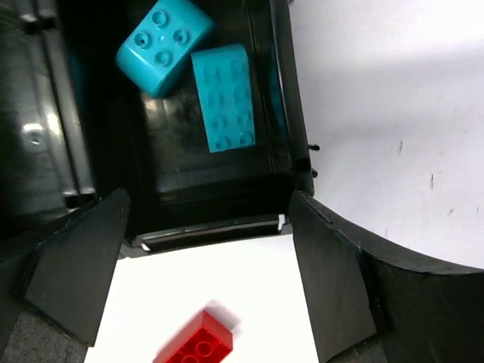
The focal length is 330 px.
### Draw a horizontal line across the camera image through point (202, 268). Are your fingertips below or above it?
Above.

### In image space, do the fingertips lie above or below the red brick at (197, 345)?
Above.

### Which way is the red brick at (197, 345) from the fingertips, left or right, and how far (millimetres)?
Left: 12 millimetres.

